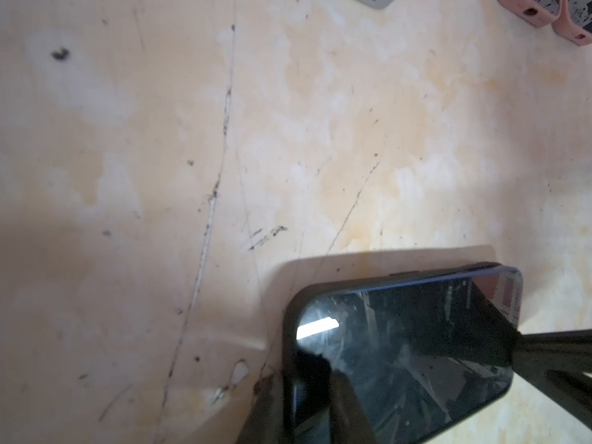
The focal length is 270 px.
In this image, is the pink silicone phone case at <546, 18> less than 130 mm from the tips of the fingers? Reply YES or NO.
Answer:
NO
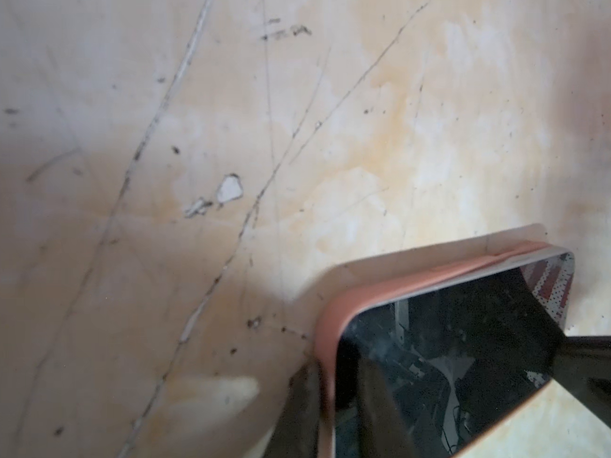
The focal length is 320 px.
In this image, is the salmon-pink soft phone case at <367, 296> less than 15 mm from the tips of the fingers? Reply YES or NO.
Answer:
NO
